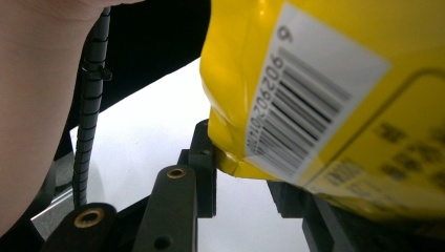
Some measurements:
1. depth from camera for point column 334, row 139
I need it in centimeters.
5.6
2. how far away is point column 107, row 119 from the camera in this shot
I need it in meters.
0.354
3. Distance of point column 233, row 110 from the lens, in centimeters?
7.7
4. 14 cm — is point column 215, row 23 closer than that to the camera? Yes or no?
Yes.
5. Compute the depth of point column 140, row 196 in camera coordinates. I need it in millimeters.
253
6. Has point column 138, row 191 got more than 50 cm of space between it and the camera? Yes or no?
No.
